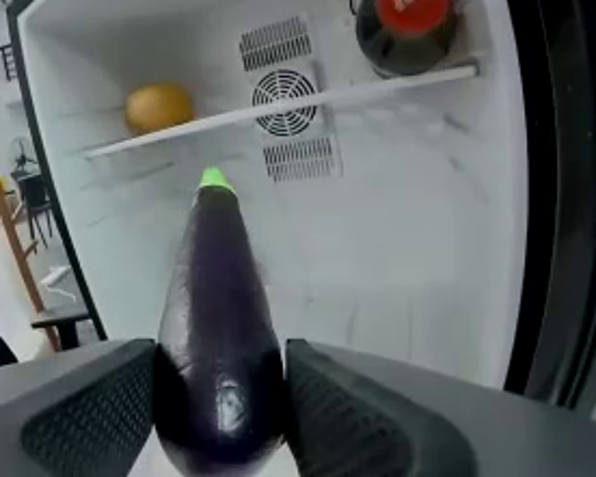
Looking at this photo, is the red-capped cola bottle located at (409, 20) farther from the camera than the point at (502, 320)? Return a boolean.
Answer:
False
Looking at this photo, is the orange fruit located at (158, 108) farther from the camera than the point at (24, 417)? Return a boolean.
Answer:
True
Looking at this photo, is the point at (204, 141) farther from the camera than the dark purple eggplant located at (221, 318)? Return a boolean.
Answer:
True
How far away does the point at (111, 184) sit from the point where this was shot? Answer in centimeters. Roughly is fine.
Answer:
Approximately 32 cm.
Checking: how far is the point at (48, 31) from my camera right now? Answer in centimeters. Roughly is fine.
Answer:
Approximately 22 cm.
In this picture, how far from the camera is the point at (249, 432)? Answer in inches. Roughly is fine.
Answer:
Approximately 4 in.
